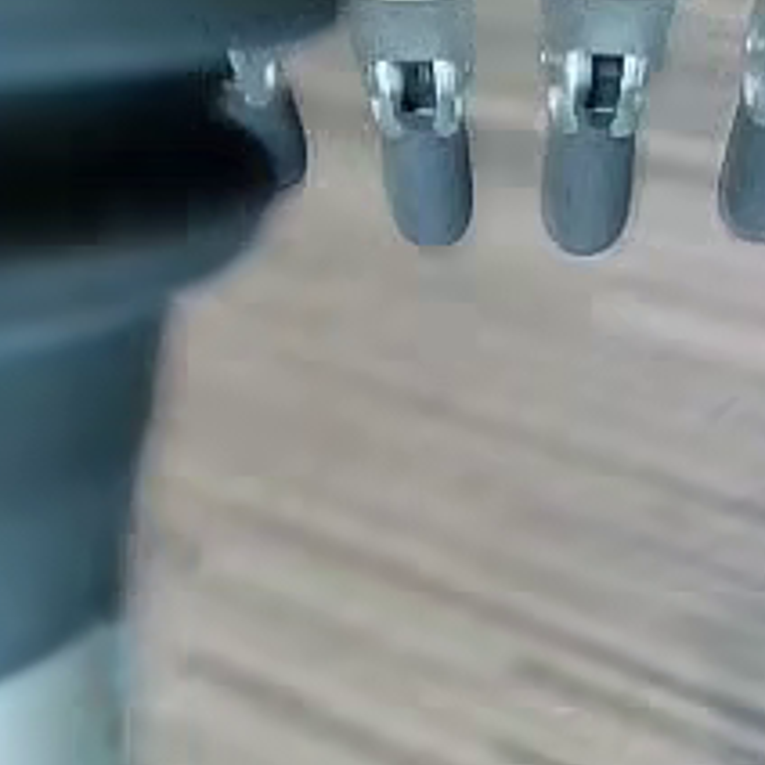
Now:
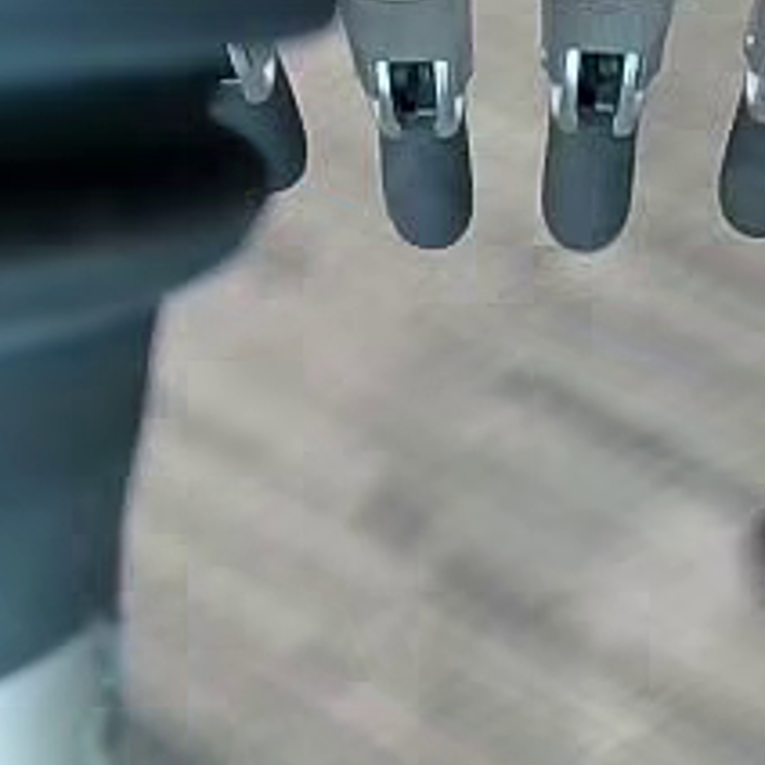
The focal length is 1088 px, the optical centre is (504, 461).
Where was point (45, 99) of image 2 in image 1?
on the gripper
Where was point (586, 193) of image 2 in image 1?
on the gripper
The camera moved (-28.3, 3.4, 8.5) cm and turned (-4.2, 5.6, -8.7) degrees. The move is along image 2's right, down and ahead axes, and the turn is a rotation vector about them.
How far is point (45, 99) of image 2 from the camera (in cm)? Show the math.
Match in image 1: it moves with the camera, so can't triangulate
Depth ≈ 5.5 cm
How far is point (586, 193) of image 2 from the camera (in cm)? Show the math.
Match in image 1: it moves with the camera, so can't triangulate
Depth ≈ 17.6 cm
